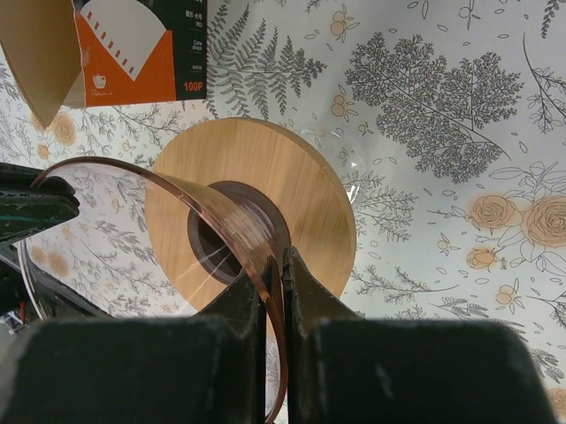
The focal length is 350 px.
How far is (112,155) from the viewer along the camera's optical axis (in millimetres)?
391

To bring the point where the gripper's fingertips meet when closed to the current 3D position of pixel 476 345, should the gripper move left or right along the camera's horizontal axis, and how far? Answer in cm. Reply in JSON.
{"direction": "right", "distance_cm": 2.0}

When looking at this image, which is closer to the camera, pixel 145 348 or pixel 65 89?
pixel 145 348

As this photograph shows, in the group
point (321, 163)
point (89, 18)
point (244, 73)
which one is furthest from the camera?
point (244, 73)

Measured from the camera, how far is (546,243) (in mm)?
254

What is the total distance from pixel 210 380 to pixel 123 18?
25.9cm

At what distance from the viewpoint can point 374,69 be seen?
0.261 metres

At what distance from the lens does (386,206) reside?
291mm

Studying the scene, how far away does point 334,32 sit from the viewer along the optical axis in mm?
263

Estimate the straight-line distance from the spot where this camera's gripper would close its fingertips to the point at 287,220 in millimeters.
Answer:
21

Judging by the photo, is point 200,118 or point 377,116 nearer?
point 377,116

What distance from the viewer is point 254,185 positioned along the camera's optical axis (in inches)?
6.52

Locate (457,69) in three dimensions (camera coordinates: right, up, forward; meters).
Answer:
(0.123, 0.101, 0.240)

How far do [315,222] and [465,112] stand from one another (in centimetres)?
16.4

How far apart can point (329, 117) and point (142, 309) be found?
201 millimetres

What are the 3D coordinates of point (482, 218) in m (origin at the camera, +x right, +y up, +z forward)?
(0.155, -0.004, 0.265)

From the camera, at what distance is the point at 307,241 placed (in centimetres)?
16.4

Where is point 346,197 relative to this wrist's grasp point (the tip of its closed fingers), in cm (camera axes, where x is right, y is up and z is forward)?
(3.3, 2.5, 1.4)

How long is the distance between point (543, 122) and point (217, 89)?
25.5 cm

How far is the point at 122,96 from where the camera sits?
235 millimetres

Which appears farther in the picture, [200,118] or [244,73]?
[200,118]

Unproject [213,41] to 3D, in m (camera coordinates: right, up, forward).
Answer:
(-0.060, 0.151, 0.303)

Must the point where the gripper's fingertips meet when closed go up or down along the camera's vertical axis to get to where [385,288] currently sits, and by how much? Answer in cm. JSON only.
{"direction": "down", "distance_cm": 5.1}

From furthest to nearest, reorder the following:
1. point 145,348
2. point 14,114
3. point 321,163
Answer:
point 14,114 → point 321,163 → point 145,348

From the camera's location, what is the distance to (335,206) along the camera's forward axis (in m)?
0.155

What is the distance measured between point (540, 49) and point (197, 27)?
252 millimetres

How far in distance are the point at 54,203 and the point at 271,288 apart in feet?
0.279
